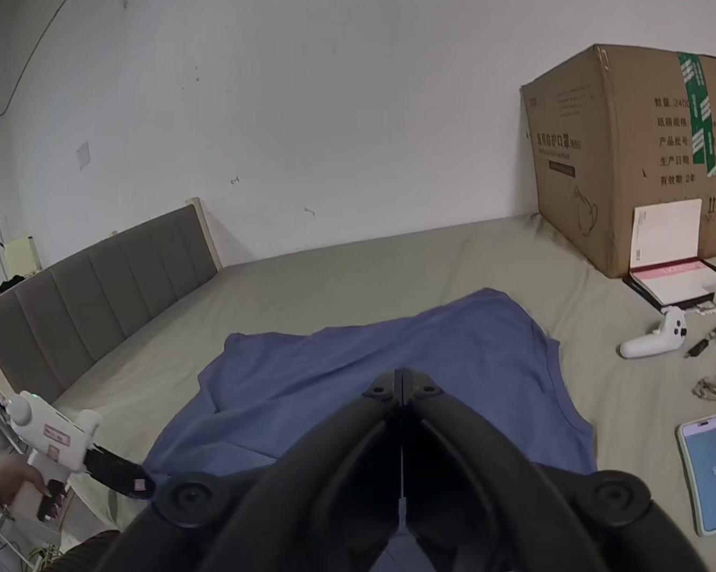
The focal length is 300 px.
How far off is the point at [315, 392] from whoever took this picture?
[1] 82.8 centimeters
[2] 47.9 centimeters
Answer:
2
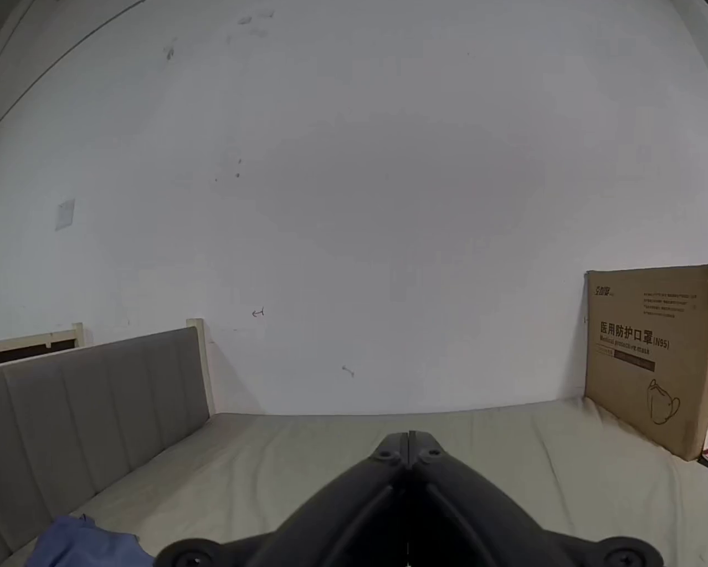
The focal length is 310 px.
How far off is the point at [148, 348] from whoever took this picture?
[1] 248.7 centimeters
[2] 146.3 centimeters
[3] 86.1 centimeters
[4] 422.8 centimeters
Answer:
3
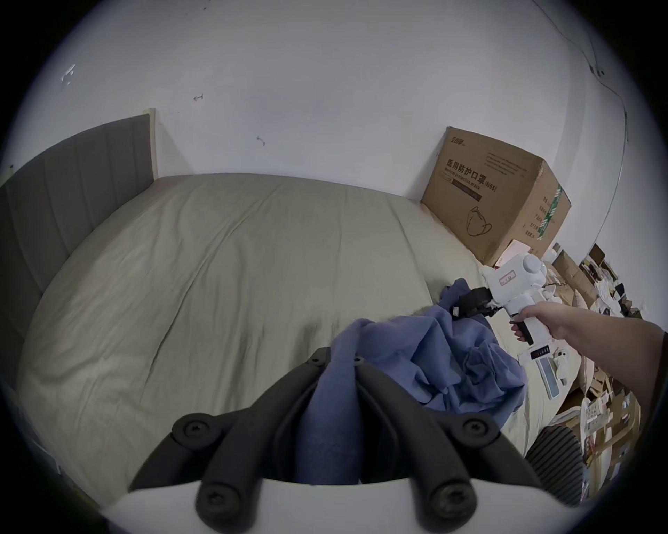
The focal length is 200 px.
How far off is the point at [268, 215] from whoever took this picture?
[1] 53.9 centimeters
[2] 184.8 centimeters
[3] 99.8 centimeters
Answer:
1
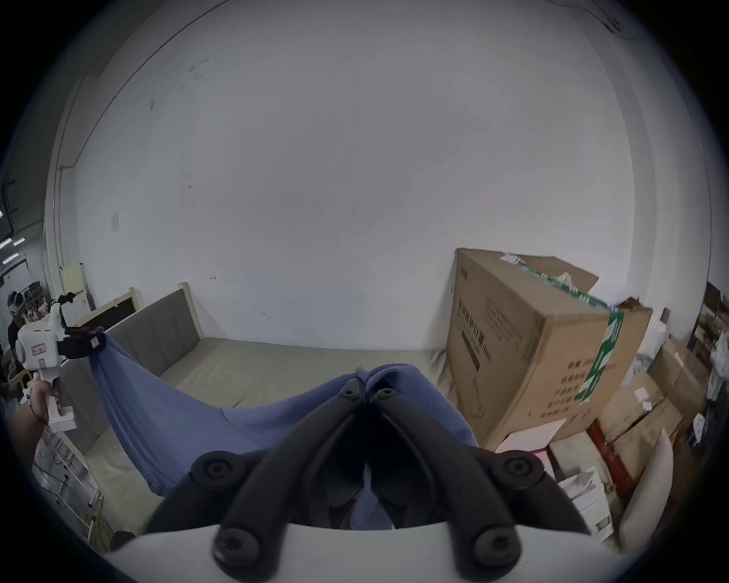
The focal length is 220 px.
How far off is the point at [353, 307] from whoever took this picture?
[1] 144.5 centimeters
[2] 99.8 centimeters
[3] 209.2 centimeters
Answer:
2
